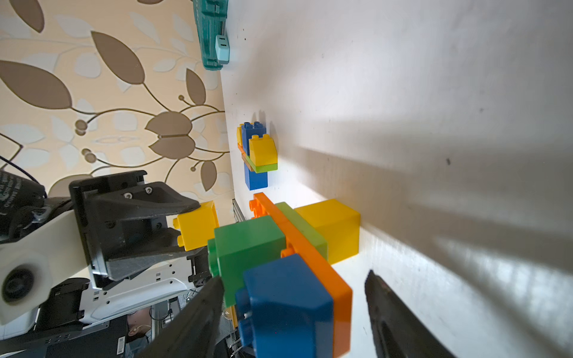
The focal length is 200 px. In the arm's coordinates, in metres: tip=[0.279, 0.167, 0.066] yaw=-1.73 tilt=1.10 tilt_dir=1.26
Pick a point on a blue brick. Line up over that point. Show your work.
Blue brick: at (285, 301)
Going straight down, the gripper lands at: (381, 250)
Error right in the picture ≈ 0.013 m (as if seen from straight overhead; perspective puts the point's pixel left of the landing spot)
Error up in the picture ≈ 0.012 m (as if seen from straight overhead; perspective puts the point's pixel below the landing spot)
Picture right, in the arm's axes = (cos(yaw), sin(yaw)) = (cos(-1.73), sin(-1.73)) = (-0.159, -0.987)
Picture up, in the arm's axes = (-sin(yaw), cos(yaw)) = (0.987, -0.159)
Move = error right × picture right + error up × picture up = 0.013 × (-0.159, -0.987) + 0.012 × (0.987, -0.159) = (0.010, -0.015) m
Target = tip + move = (0.279, 0.167) + (0.010, -0.015) = (0.289, 0.152) m
Length of the move = √(0.010² + (-0.015)²) = 0.018 m
Lined up to begin with (within 0.02 m)? 0.018 < 0.02, so yes
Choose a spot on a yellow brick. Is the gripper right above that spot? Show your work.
Yellow brick: at (335, 229)
Going straight down, the gripper lands at: (381, 250)
Error right in the picture ≈ -0.021 m
Error up in the picture ≈ 0.007 m
Picture right, in the arm's axes = (cos(yaw), sin(yaw)) = (cos(-1.73), sin(-1.73)) = (-0.159, -0.987)
Picture up, in the arm's axes = (-sin(yaw), cos(yaw)) = (0.987, -0.159)
Move = error right × picture right + error up × picture up = -0.021 × (-0.159, -0.987) + 0.007 × (0.987, -0.159) = (0.010, 0.020) m
Target = tip + move = (0.279, 0.167) + (0.010, 0.020) = (0.289, 0.187) m
Length of the move = √(0.010² + 0.020²) = 0.022 m
Lined up (within 0.02 m)? 0.022 ≥ 0.02, so no
